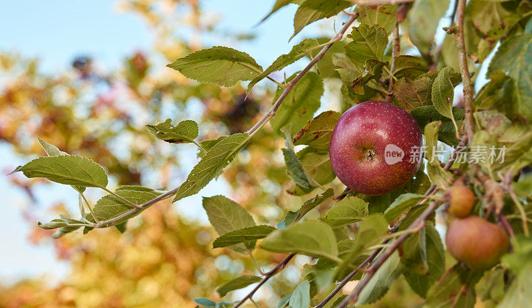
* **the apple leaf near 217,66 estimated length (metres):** 0.080
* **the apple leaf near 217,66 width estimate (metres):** 0.033
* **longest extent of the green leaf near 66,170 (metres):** 0.071
